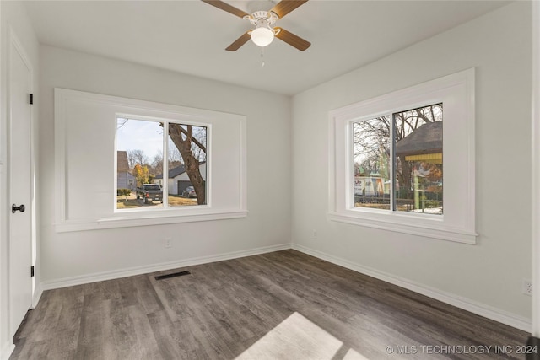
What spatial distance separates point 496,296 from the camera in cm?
260

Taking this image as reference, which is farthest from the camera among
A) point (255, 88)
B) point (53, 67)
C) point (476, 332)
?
point (255, 88)

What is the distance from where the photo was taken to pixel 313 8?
2613mm

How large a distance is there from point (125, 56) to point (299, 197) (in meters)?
3.25

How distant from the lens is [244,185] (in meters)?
4.65

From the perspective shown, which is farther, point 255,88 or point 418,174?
point 255,88

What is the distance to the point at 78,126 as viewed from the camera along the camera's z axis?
3.42 meters

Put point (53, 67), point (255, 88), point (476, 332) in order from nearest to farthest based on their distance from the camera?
point (476, 332)
point (53, 67)
point (255, 88)

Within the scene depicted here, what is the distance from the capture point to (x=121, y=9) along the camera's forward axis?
8.69 feet

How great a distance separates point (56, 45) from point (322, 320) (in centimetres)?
406

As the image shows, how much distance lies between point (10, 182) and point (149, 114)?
6.44ft

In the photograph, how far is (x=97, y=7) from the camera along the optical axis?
261 cm

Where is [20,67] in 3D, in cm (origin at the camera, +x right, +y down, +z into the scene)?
(-215, -97, 249)

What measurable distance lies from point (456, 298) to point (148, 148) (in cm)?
402

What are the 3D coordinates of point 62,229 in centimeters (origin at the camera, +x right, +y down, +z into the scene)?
(-237, 57, 331)

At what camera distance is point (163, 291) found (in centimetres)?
322

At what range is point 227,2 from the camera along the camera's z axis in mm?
2496

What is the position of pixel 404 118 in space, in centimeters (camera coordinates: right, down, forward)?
(163, -74, 351)

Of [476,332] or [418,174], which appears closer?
[476,332]

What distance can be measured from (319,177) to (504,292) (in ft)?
8.52

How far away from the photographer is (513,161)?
252 centimetres

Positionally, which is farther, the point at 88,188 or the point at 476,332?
the point at 88,188

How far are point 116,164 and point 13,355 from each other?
217 cm
